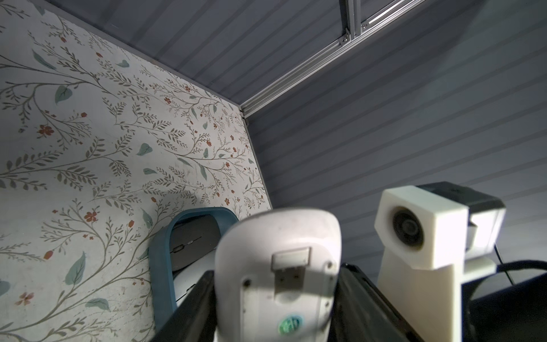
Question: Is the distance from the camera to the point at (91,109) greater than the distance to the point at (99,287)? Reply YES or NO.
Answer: YES

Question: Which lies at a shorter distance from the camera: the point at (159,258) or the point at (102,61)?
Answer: the point at (159,258)

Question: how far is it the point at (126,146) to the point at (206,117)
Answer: 244 mm

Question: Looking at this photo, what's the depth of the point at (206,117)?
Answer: 531 mm

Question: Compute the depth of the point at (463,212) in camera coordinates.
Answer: 83 mm

